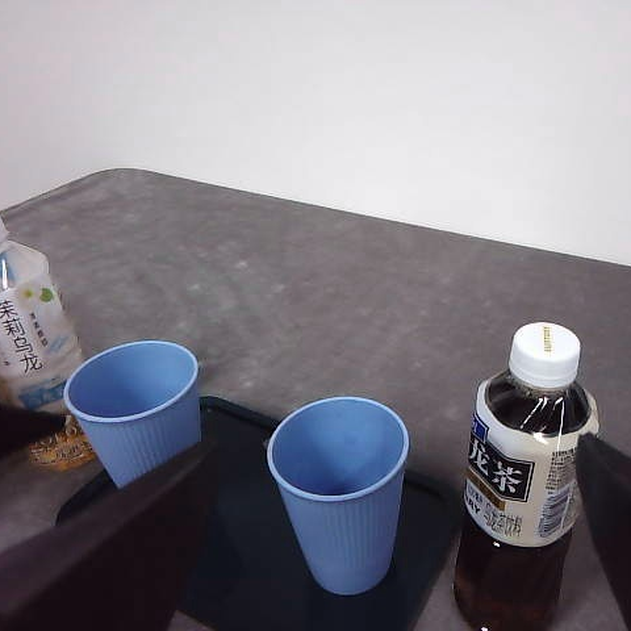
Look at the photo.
Would turning the camera to the left make the bottle seen at (x=23, y=338) drift toward the edge of the frame? Answer in JSON. Answer: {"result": "no"}
For the bottle seen at (x=23, y=338) to come late in a sideways sweep across the picture, which side should the sweep start on, right or left? Answer in JSON. Answer: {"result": "right"}
